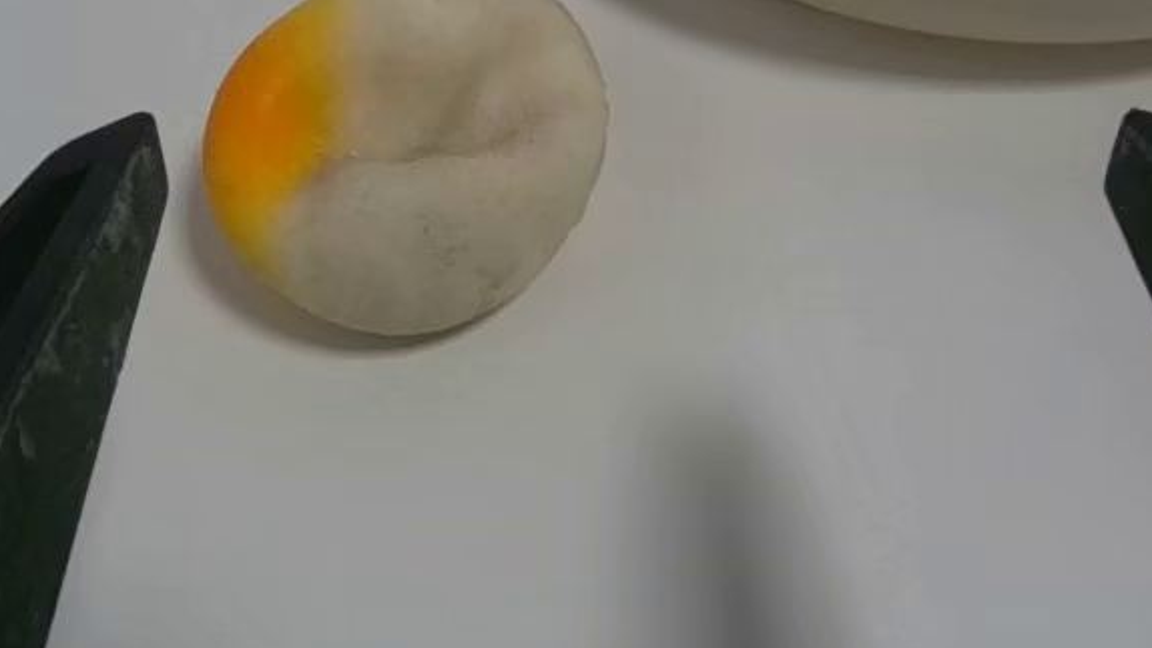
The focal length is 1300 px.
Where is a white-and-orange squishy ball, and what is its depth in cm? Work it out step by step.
Location: (408, 143)
Endpoints: (272, 27), (551, 259)
Size in the image = √((551 − 272)² + (259 − 27)²) = 363 px
True size ≈ 6.1 cm
Distance = focal length × true size / size in the image = 1300 × 6.1 / 363 = 21.8 cm
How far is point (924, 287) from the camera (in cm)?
21.6
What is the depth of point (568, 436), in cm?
20.5
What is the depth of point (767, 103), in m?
0.247
